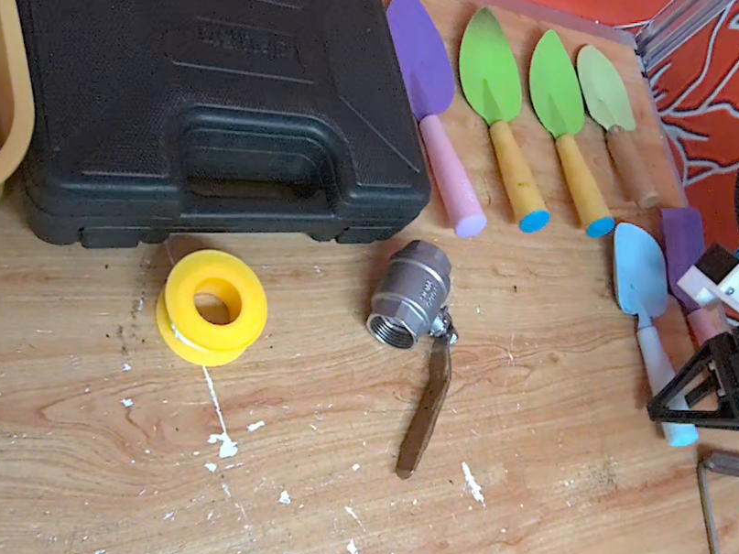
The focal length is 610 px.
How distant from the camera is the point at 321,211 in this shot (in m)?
0.386

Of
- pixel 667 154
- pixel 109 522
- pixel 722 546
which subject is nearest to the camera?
pixel 109 522

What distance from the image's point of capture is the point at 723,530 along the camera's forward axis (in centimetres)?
52.5

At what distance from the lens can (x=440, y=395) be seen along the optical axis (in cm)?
41.2

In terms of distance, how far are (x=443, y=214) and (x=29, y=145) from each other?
293mm

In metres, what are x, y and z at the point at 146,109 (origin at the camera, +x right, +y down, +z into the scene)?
(-0.112, -0.077, 0.330)

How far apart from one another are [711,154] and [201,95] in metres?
0.640

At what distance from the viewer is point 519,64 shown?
2.039 feet

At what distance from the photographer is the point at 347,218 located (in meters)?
0.392

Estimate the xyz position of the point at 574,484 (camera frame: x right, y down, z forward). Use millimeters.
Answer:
(161, 154, 462)

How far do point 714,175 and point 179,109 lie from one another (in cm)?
65.1

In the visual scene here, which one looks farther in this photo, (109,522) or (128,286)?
(128,286)

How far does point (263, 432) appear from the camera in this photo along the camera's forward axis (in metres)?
0.361

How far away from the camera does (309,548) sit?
34.7 centimetres

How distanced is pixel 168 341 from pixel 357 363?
0.122 m

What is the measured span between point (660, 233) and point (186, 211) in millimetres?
501

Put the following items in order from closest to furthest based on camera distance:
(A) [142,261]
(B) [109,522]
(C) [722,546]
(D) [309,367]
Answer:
(B) [109,522] → (A) [142,261] → (D) [309,367] → (C) [722,546]

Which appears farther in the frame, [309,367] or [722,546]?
[722,546]

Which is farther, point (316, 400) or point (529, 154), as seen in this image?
point (529, 154)

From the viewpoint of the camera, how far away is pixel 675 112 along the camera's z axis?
786mm

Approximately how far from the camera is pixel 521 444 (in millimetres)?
451

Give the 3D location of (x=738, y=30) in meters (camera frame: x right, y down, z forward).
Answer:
(0.420, -0.257, 0.720)

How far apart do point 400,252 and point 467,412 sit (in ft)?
0.390
